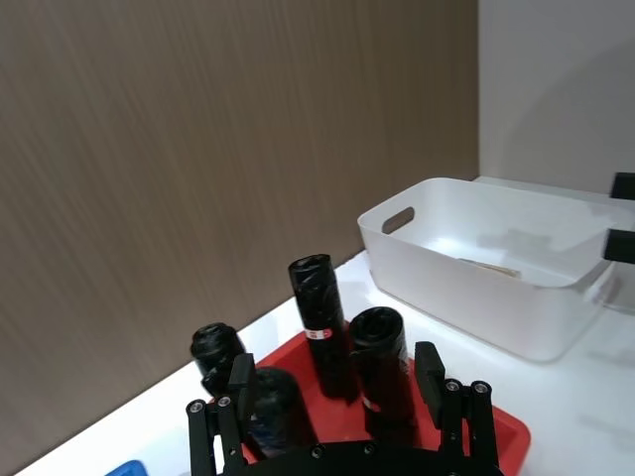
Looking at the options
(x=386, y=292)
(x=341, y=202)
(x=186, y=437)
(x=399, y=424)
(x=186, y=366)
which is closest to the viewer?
(x=399, y=424)

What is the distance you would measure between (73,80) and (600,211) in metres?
0.616

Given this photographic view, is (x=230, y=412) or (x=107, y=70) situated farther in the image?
(x=107, y=70)

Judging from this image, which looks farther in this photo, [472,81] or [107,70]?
[472,81]

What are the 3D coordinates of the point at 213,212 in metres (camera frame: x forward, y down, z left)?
(0.521, -0.026, 0.140)

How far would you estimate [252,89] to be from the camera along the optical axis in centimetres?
51.2

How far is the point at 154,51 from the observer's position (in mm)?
430

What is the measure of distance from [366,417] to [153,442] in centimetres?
27.0

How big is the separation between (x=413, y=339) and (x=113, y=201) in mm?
400

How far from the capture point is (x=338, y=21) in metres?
0.566

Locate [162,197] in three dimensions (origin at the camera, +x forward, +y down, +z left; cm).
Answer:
(47.4, -4.2, 19.1)

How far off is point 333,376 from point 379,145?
41.3cm

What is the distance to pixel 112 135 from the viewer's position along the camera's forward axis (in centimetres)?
42.5

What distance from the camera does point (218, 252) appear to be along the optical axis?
53.9 cm

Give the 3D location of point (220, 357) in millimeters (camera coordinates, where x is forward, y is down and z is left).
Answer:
(327, 105, 82)

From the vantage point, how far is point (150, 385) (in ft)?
1.715

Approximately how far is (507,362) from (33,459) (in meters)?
0.560

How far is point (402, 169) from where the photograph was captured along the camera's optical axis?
73.3cm

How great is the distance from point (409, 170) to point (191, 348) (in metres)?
0.546

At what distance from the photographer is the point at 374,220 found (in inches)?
23.91

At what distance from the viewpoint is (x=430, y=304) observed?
1.731 ft

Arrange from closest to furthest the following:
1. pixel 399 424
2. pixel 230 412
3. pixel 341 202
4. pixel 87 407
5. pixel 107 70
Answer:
1. pixel 230 412
2. pixel 399 424
3. pixel 107 70
4. pixel 87 407
5. pixel 341 202

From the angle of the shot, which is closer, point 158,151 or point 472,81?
point 158,151
